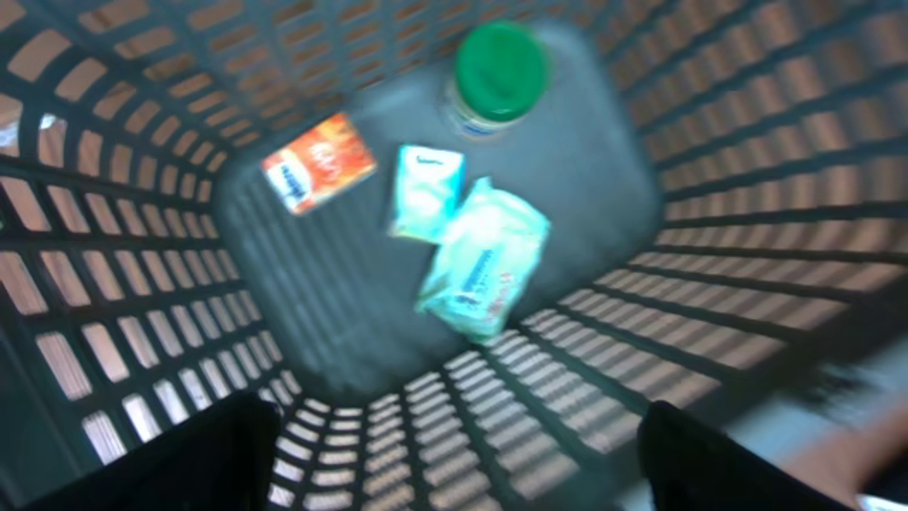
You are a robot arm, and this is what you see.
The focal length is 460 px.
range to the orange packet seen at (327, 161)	35.9 centimetres
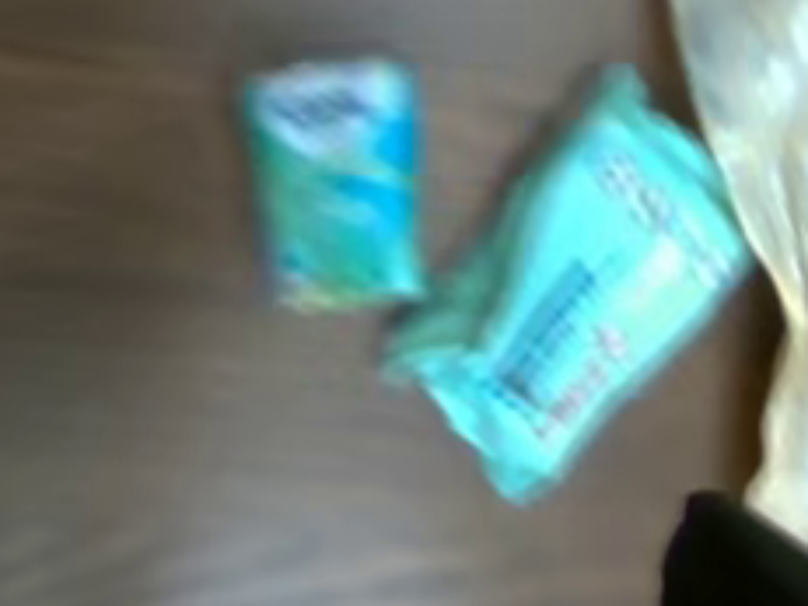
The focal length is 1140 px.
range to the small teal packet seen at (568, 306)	35.6 centimetres
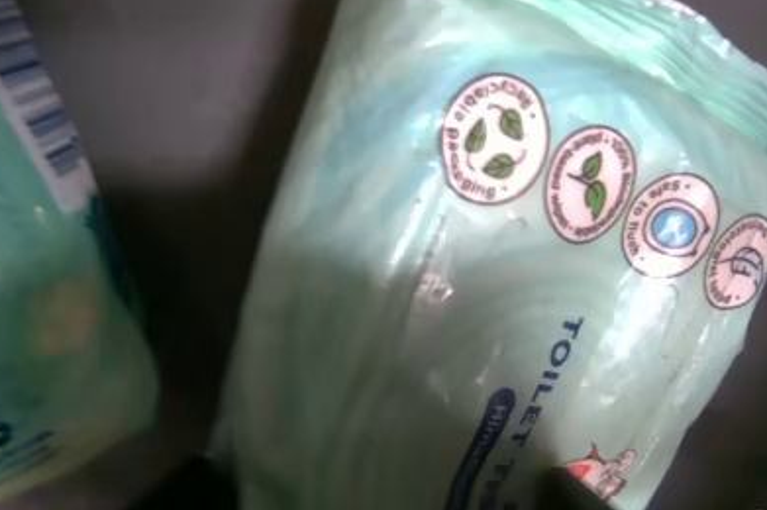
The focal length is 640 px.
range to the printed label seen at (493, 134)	7.3 centimetres
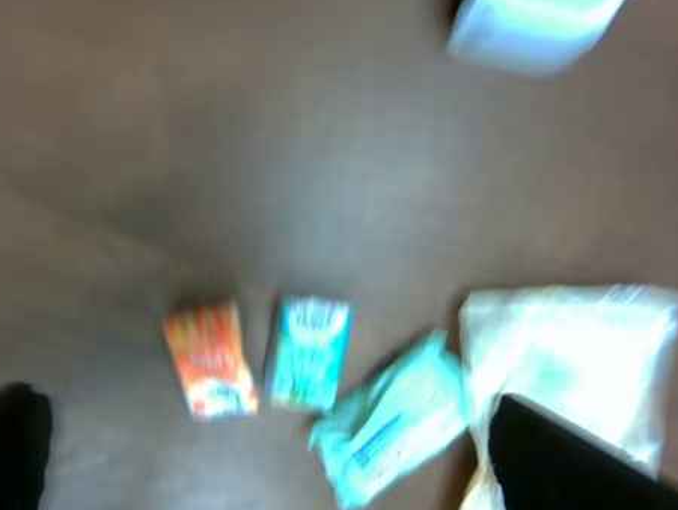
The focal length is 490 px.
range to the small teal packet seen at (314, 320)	33.8 centimetres
